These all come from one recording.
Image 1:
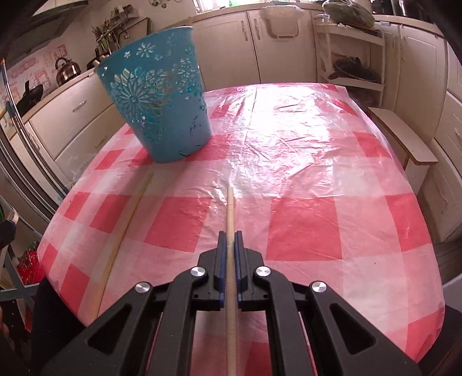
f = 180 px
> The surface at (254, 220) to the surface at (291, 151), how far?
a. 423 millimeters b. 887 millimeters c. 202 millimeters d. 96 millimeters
d
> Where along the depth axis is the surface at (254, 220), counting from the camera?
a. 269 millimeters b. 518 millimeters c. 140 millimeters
c
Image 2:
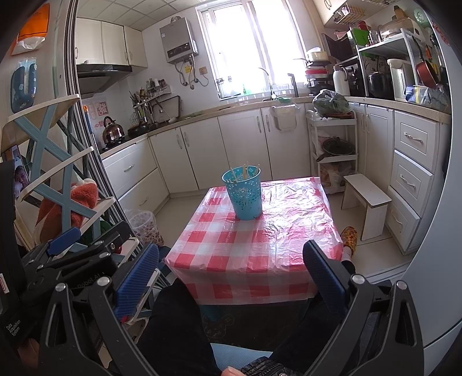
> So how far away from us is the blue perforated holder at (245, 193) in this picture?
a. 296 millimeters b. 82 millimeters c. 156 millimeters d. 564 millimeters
d
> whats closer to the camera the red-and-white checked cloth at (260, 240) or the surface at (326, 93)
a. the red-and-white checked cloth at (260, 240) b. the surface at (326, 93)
a
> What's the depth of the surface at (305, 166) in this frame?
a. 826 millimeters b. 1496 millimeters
b
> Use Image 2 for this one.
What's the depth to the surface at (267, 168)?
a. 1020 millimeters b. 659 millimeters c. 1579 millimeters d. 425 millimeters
c
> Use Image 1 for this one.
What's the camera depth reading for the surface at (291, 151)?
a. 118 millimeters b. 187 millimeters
b
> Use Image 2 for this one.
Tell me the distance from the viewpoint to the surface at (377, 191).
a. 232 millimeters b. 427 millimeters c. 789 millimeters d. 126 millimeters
c
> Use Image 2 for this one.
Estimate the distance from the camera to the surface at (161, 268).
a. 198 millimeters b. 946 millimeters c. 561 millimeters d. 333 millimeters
b
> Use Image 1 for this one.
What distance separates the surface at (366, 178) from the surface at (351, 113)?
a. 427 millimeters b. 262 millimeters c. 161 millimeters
c
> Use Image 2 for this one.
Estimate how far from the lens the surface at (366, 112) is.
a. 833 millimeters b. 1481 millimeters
a
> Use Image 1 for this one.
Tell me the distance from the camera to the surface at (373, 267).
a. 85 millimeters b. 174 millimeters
a
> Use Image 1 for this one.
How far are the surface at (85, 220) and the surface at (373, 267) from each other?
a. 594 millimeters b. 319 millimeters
b
